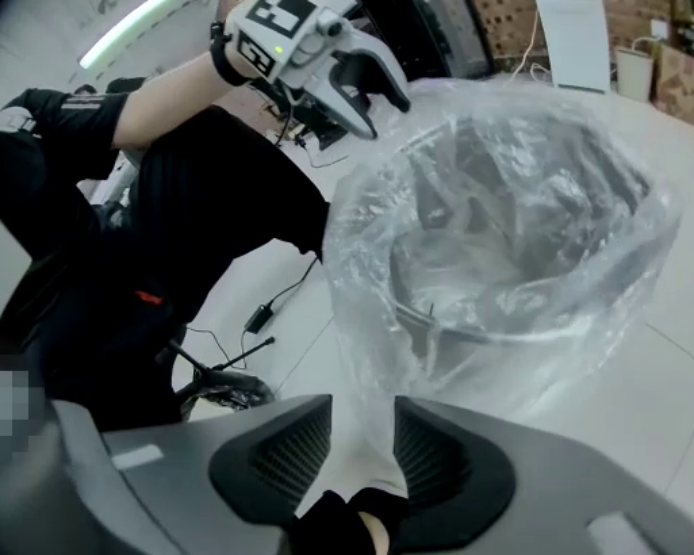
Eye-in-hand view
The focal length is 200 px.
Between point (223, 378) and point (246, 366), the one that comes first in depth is point (223, 378).
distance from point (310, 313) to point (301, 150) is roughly two hundred eighteen centimetres
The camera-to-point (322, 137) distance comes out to one hundred fifty-seven centimetres.
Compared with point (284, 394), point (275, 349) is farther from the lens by twelve centimetres.
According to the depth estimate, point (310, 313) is sixty-two centimetres from the camera.
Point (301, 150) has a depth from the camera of two hundred twelve centimetres.
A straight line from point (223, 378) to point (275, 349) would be twenty-one centimetres long.
